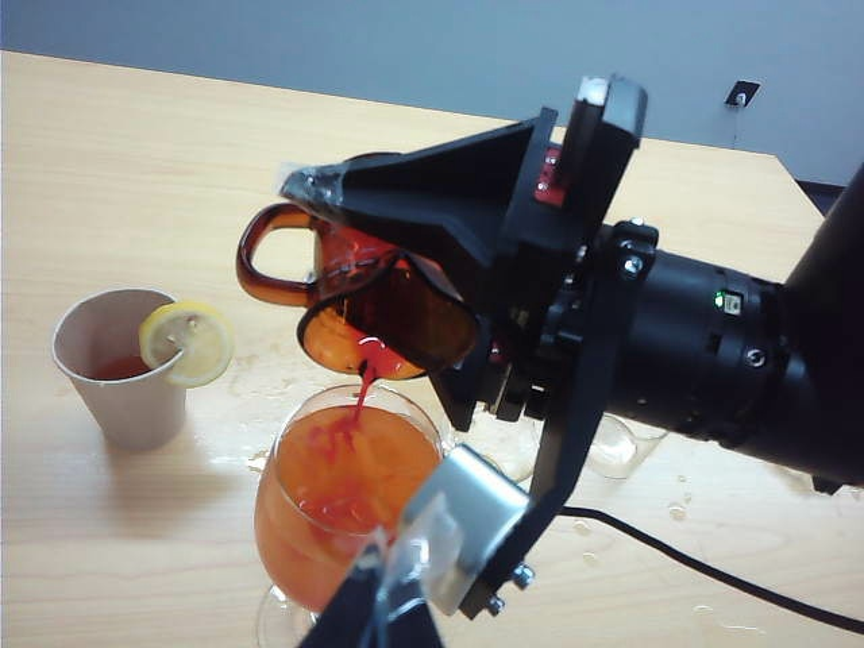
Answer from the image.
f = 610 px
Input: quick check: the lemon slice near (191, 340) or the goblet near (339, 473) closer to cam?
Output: the goblet
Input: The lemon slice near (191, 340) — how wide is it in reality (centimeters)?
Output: It's about 5.4 centimeters across.
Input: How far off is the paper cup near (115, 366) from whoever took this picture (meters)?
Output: Close to 0.415 meters.
